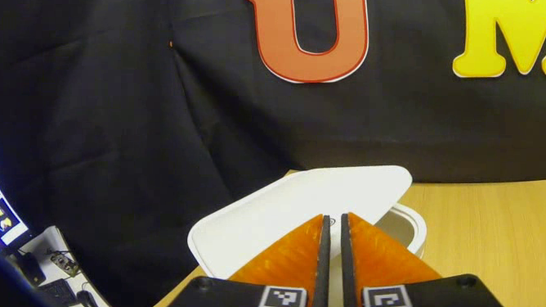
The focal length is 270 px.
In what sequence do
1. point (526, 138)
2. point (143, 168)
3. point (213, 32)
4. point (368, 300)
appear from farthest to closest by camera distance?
point (143, 168)
point (213, 32)
point (526, 138)
point (368, 300)

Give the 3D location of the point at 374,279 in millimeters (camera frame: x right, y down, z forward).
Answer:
(34, 57, 86)

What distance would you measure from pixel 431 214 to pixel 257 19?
0.660m

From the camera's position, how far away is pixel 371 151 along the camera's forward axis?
0.587 m

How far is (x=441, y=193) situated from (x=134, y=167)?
0.855 meters

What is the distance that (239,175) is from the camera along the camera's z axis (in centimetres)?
86.2

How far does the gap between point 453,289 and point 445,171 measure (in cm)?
58.7

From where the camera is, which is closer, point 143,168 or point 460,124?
point 460,124

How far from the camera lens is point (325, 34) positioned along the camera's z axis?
490 mm

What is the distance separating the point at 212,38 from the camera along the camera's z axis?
2.099 feet

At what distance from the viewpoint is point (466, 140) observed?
1.483ft

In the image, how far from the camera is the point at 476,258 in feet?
1.154

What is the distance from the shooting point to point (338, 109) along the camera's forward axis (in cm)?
56.2

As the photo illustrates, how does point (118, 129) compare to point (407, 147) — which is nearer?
point (407, 147)

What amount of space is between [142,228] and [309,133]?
67.6cm

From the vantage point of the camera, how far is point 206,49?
66.4cm

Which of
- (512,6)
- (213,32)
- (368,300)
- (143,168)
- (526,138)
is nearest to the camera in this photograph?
(368,300)

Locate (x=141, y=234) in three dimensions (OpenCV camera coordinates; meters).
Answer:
(-0.471, 0.331, 0.794)

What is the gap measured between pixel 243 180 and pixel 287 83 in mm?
417

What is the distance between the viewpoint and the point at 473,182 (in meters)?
0.512

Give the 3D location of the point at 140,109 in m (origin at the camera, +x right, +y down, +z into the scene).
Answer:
(-0.395, -0.123, 0.694)

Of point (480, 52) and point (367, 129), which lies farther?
point (367, 129)

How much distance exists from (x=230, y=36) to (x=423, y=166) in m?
0.611
